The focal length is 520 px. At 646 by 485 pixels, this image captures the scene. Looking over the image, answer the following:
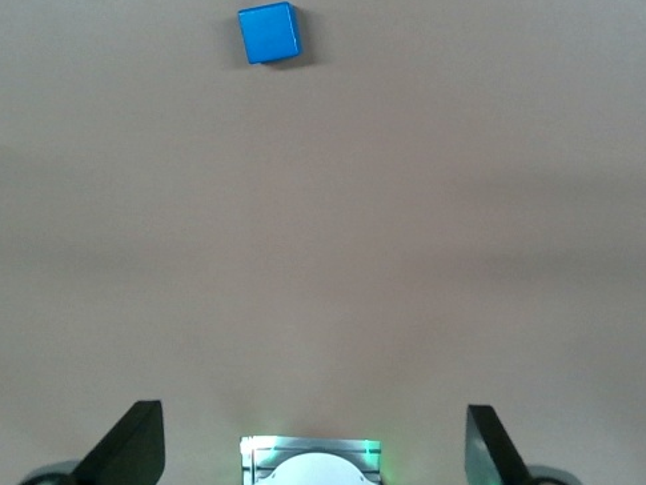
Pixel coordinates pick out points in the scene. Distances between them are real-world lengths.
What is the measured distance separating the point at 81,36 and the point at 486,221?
0.485m

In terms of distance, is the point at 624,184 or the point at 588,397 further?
the point at 588,397

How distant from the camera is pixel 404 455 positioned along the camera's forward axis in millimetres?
726

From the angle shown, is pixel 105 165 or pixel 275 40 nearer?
pixel 275 40

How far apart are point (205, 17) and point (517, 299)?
1.578 feet

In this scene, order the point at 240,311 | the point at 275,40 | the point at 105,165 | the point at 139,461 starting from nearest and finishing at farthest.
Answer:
the point at 139,461 < the point at 275,40 < the point at 105,165 < the point at 240,311

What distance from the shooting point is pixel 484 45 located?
523mm

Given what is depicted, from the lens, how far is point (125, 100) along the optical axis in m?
0.567

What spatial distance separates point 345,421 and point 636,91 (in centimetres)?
54.2

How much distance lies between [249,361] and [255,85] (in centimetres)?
34.9

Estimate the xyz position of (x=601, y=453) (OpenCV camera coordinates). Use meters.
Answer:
(0.394, 0.299, 0.709)

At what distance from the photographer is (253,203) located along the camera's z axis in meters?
0.602

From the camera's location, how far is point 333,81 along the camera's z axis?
54.6 centimetres

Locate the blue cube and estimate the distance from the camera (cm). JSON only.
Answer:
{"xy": [269, 33], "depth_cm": 48.9}

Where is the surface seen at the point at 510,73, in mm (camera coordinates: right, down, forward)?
(200, -180, 531)

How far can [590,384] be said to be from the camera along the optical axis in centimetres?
66.8

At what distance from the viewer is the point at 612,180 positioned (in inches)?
22.29

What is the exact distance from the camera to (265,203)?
0.601 m
